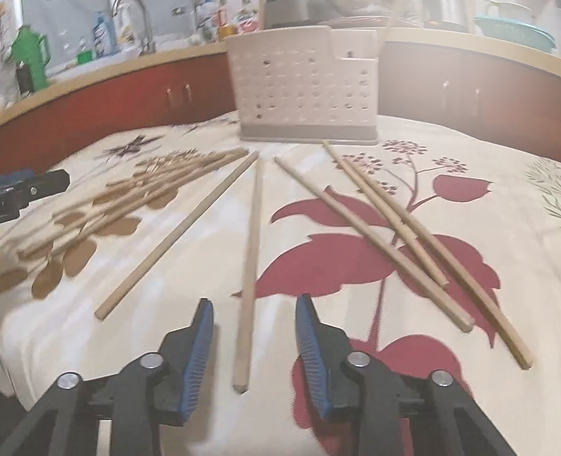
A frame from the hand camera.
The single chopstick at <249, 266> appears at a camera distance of 16.7 cm.
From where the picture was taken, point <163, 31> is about 122.4 cm away.
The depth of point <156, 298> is 14.9 cm.
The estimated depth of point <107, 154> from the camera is 43.3 cm.
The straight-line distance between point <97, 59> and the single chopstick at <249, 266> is 142.1 cm.
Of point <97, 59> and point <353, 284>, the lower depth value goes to point <353, 284>.
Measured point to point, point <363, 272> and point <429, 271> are 4.0 cm apart.
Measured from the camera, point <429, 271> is 14.8 cm away.
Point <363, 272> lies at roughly 15.6 cm from the camera.
